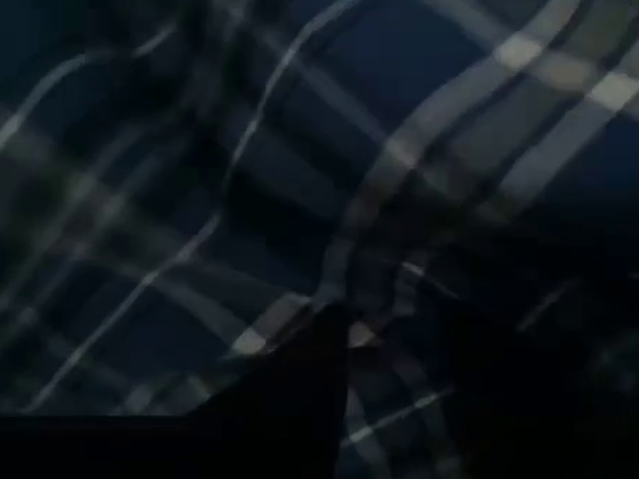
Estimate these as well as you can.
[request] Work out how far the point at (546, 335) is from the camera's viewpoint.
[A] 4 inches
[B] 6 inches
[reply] A
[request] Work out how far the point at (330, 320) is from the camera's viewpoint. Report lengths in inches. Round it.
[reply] 4 inches
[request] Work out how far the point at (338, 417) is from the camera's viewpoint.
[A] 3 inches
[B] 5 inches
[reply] A
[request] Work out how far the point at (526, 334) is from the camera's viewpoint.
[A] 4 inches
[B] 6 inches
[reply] A
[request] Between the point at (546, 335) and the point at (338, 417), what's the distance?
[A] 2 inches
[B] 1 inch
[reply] A
